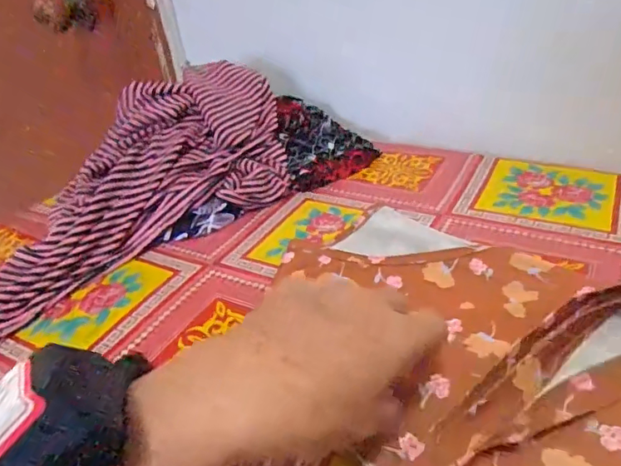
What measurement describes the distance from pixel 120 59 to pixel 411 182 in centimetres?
43.2

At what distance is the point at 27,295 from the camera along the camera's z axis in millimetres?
398

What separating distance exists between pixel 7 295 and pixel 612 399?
1.392 ft

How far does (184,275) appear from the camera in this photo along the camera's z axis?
42.4 cm

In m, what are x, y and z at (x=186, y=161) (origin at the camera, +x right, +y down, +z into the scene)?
(-0.123, -0.071, 0.487)

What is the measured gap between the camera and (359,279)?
378 millimetres

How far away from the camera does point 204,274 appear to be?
1.381 ft

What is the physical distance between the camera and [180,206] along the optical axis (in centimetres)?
46.6

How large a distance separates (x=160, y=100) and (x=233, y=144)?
0.296 feet

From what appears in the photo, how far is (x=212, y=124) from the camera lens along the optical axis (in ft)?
1.678

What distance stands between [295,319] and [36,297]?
28.7cm

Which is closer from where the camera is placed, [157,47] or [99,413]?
[99,413]

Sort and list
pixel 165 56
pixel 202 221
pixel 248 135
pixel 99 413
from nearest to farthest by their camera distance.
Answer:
pixel 99 413
pixel 202 221
pixel 248 135
pixel 165 56

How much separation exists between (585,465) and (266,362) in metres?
0.168

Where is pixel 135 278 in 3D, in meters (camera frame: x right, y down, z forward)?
(-0.150, 0.039, 0.423)

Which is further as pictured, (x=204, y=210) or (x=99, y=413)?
(x=204, y=210)

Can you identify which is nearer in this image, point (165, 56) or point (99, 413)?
point (99, 413)

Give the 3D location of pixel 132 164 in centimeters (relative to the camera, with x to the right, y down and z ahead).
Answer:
(-17.1, -6.6, 47.3)

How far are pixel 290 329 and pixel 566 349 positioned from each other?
18.0cm

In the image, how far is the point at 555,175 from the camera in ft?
1.598

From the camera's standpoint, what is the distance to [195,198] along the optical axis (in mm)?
471

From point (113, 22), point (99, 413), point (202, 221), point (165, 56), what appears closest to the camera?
point (99, 413)

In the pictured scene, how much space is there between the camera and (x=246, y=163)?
497 mm
